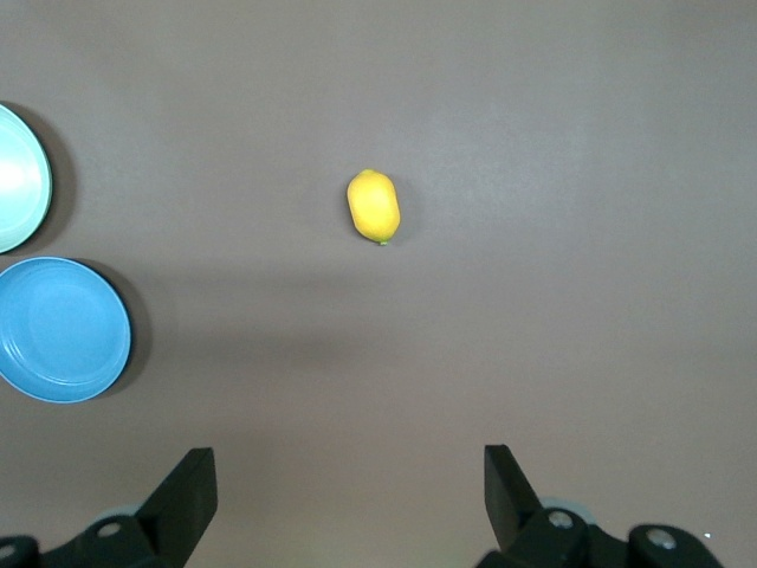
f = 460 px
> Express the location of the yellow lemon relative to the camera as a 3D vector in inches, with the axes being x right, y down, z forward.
(-0.4, -3.7, 21.3)
